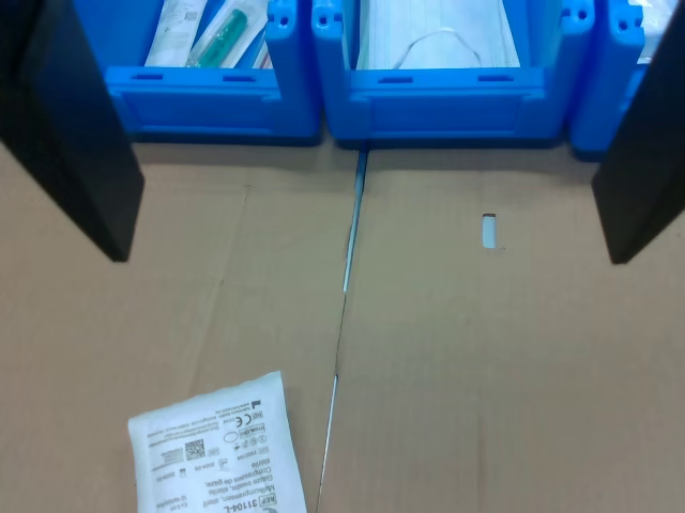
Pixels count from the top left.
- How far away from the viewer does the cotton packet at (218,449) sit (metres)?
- It's 0.300 metres away.
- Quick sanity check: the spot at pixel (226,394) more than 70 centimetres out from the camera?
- No.
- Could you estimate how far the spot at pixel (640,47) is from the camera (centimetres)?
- Estimated at 34.1 centimetres.
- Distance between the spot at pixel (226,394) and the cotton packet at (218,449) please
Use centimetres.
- That's roughly 2.6 centimetres.
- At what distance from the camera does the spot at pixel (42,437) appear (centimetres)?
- Around 33.7 centimetres.
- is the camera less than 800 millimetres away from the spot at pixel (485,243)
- Yes.
